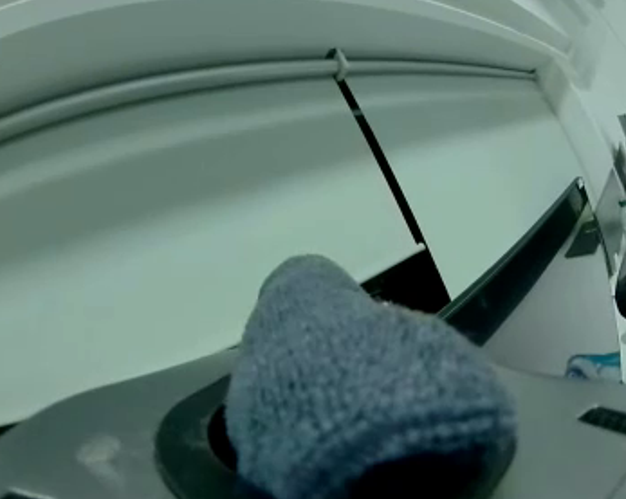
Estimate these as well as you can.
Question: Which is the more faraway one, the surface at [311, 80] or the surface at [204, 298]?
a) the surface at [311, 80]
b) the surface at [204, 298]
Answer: a) the surface at [311, 80]

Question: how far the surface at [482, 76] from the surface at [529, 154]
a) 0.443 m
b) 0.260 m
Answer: a) 0.443 m

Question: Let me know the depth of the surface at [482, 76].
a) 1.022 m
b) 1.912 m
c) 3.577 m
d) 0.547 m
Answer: a) 1.022 m

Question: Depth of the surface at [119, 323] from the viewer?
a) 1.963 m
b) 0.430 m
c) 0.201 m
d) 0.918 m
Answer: b) 0.430 m

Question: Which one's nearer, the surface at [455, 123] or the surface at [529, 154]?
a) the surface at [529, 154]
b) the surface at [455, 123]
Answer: b) the surface at [455, 123]

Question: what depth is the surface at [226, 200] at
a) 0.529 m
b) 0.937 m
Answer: a) 0.529 m

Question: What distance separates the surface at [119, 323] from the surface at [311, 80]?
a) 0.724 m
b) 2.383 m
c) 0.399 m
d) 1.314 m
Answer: a) 0.724 m

